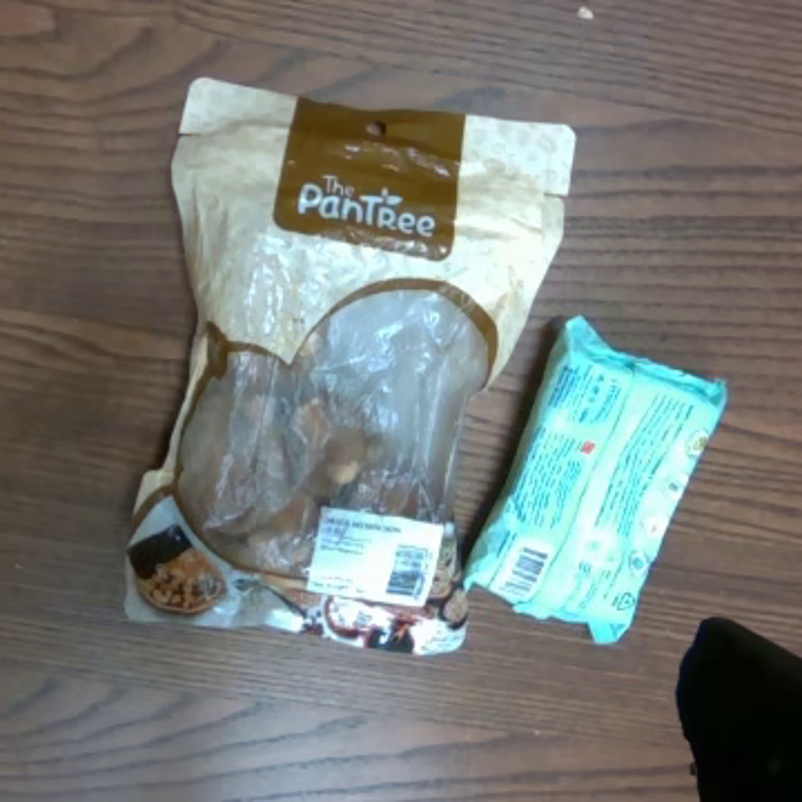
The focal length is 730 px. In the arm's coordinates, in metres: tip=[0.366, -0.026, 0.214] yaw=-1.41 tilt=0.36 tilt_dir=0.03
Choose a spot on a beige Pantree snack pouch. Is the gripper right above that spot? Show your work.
Beige Pantree snack pouch: pixel (373, 219)
Going straight down, the gripper lands at: (269, 437)
Error right in the image ~ 0.039 m
Error up in the image ~ 0.085 m
Image right, in the arm's axes = (cos(yaw), sin(yaw)) = (cos(-1.41), sin(-1.41)) = (0.160, -0.987)
Image up, in the arm's axes = (-sin(yaw), cos(yaw)) = (0.987, 0.160)
Move = error right * image right + error up * image up = 0.039 * (0.160, -0.987) + 0.085 * (0.987, 0.160) = (0.090, -0.025) m
Target = tip + move = (0.366, -0.026) + (0.090, -0.025) = (0.456, -0.051) m
Distance to move = sqrt(0.090**2 + (-0.025)**2) = 0.093 m
Lined up (within 0.02 m)? 0.093 >= 0.02, so no
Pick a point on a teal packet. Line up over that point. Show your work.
Teal packet: pixel (627, 413)
Going straight down, the gripper lands at: (269, 437)
Error right in the image ~ 0.144 m
Error up in the image ~ 0.010 m
Image right, in the arm's axes = (cos(yaw), sin(yaw)) = (cos(-1.41), sin(-1.41)) = (0.160, -0.987)
Image up, in the arm's axes = (-sin(yaw), cos(yaw)) = (0.987, 0.160)
Move = error right * image right + error up * image up = 0.144 * (0.160, -0.987) + 0.010 * (0.987, 0.160) = (0.033, -0.141) m
Target = tip + move = (0.366, -0.026) + (0.033, -0.141) = (0.399, -0.167) m
Distance to move = sqrt(0.033**2 + (-0.141)**2) = 0.145 m
Lined up to begin with (within 0.02 m)? 0.145 >= 0.02, so no
